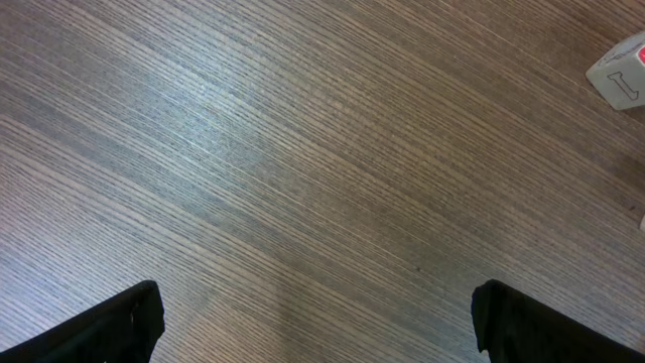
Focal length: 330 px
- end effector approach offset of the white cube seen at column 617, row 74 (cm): 11
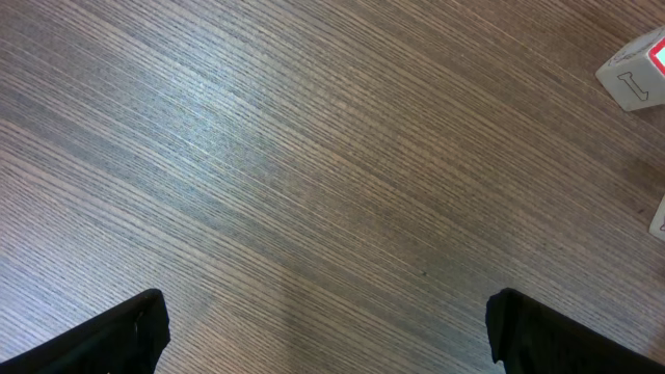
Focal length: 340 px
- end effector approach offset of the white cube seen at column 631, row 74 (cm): 11
